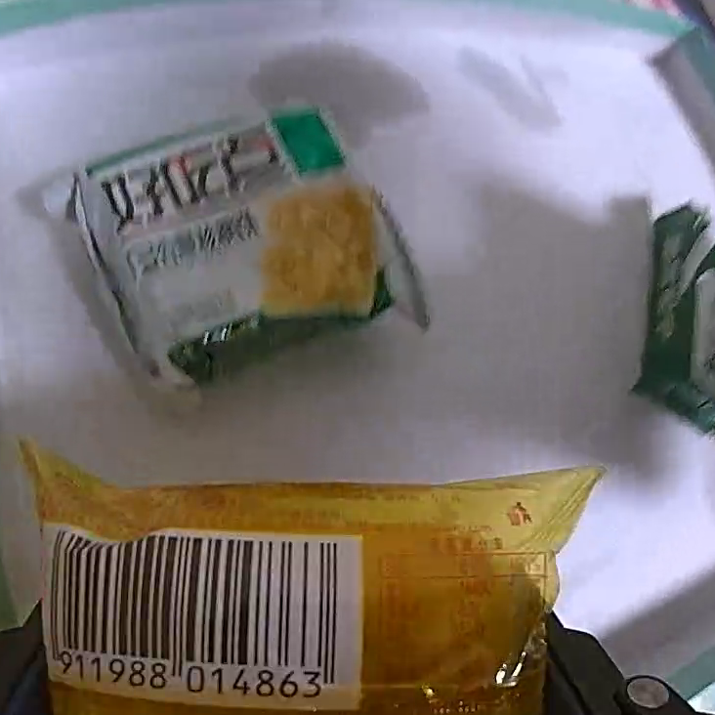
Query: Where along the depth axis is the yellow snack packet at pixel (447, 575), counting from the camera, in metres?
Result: about 0.085 metres
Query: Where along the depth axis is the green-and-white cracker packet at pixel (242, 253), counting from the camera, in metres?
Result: about 0.125 metres
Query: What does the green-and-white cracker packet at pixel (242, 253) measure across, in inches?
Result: about 2.6 inches
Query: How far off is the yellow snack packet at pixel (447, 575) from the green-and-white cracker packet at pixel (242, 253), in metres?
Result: about 0.078 metres
